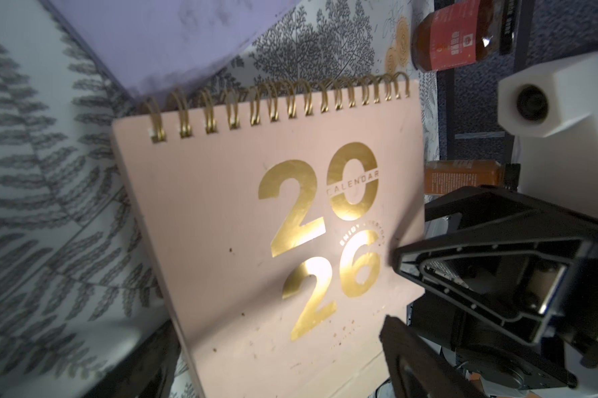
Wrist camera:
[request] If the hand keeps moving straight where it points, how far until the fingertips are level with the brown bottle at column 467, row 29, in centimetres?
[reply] 21.5 cm
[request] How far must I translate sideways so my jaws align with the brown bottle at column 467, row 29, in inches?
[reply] 7.5 in to the right
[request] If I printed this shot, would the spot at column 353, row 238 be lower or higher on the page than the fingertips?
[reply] higher
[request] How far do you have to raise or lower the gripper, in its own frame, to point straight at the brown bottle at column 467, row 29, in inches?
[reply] 5.1 in up
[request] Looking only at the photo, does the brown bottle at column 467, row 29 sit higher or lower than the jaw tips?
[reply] higher
